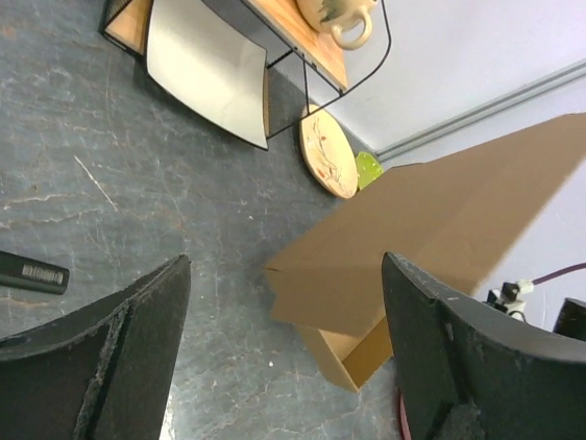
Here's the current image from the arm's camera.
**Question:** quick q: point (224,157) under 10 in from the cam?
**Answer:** Nope

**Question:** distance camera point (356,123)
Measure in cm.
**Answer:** It's about 102.0 cm away.

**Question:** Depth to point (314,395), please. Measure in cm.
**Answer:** Looks like 58.4 cm.

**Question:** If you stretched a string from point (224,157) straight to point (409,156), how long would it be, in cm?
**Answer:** The distance is about 64.8 cm.

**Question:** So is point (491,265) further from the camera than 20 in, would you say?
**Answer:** Nope

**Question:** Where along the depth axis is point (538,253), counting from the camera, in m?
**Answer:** Its depth is about 0.829 m.

